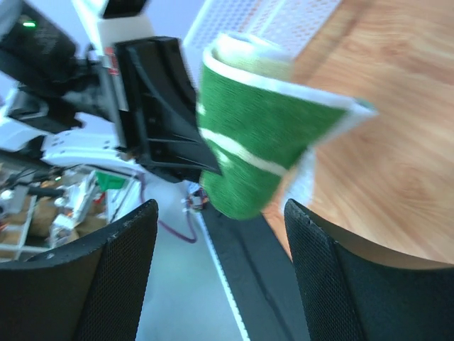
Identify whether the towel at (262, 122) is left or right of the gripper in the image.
right

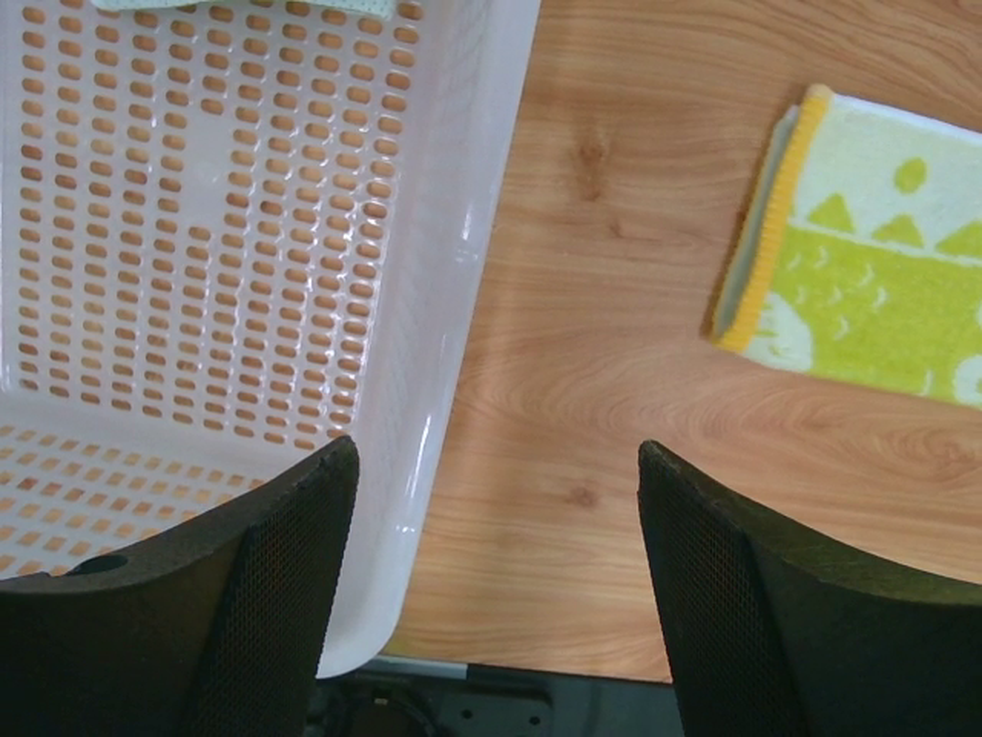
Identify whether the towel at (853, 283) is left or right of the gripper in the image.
right

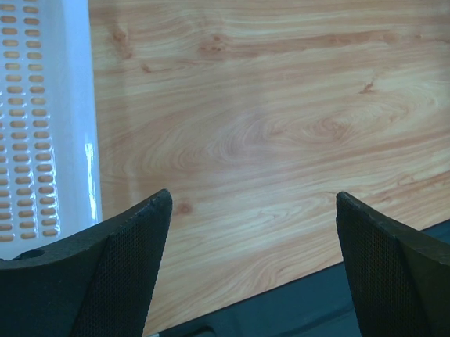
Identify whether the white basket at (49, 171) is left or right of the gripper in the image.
left

